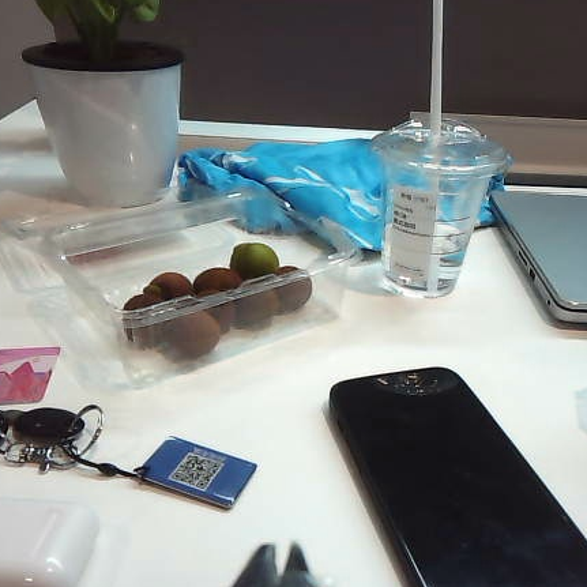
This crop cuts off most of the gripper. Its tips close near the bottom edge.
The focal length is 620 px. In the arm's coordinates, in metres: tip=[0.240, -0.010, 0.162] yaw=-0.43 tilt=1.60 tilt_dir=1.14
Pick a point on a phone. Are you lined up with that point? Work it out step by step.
Phone: pixel (473, 503)
Going straight down, the gripper lands: below the image
Offset right in the image ≈ 0.074 m
Offset up in the image ≈ 0.147 m
Image right, in the arm's axes = (cos(yaw), sin(yaw)) = (cos(-0.43), sin(-0.43)) = (0.909, -0.417)
Image up, in the arm's axes = (-sin(yaw), cos(yaw)) = (0.417, 0.909)
Move = offset right * image right + offset up * image up = 0.074 * (0.909, -0.417) + 0.147 * (0.417, 0.909) = (0.129, 0.103) m
Goal = tip + move = (0.240, -0.010) + (0.129, 0.103) = (0.369, 0.093) m
Length of the move = sqrt(0.129^2 + 0.103^2) = 0.165 m
Lined up (within 0.02 m)? 0.165 >= 0.02, so no
